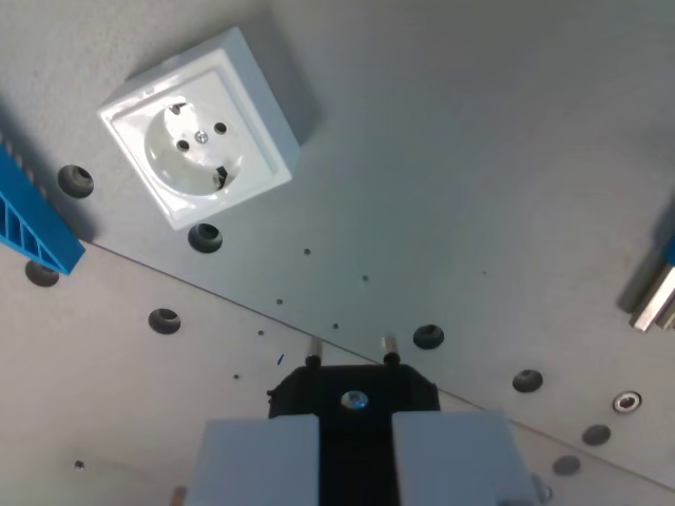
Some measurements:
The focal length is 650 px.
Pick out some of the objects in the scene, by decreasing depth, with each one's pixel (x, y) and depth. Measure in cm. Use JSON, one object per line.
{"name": "blue plastic part", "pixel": [29, 225], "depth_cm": 30.5}
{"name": "white power socket", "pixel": [204, 129], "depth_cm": 28.3}

